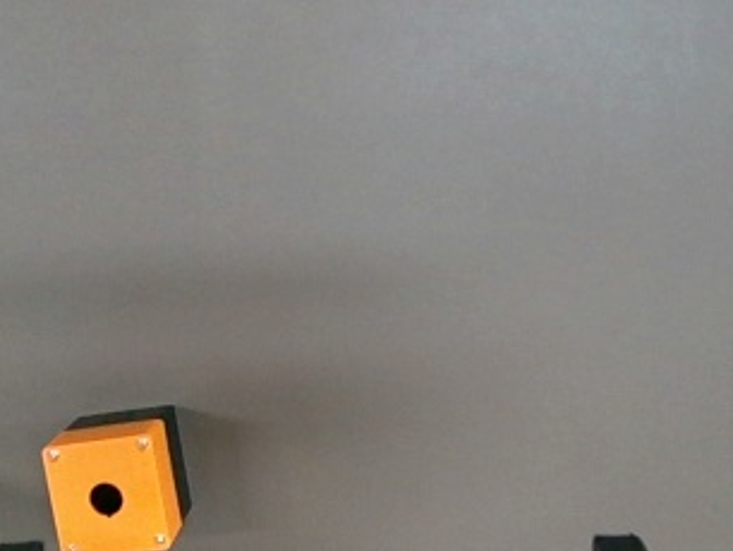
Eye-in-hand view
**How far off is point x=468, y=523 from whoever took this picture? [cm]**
65.9

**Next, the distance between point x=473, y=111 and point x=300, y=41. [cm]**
12.3

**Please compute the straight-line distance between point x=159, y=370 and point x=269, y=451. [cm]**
9.5

